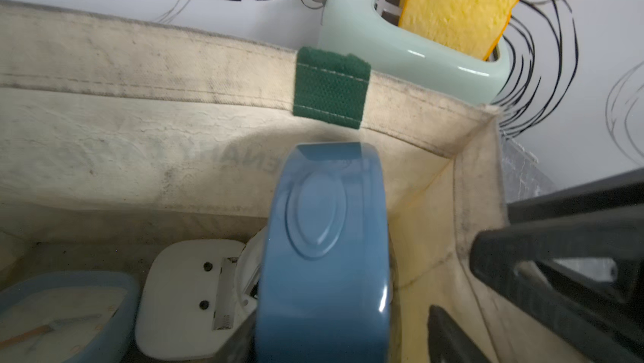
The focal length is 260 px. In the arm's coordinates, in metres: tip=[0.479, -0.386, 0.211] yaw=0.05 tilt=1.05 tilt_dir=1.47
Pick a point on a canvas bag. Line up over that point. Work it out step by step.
Canvas bag: pixel (148, 123)
Where the gripper would land: (350, 315)
Offset right in the picture ≈ -0.096 m
Offset up in the picture ≈ 0.075 m
Picture right, in the arm's axes = (cos(yaw), sin(yaw)) = (cos(0.05), sin(0.05)) = (0.999, 0.050)
Picture up, in the arm's axes = (-sin(yaw), cos(yaw)) = (-0.050, 0.999)
Move = offset right × picture right + offset up × picture up = -0.096 × (0.999, 0.050) + 0.075 × (-0.050, 0.999) = (-0.100, 0.070) m
Target = tip + move = (0.479, -0.386) + (-0.100, 0.070) = (0.379, -0.316) m
Distance to move = √((-0.100)² + 0.070²) = 0.122 m
Already lined up (within 0.02 m)? 0.122 ≥ 0.02, so no
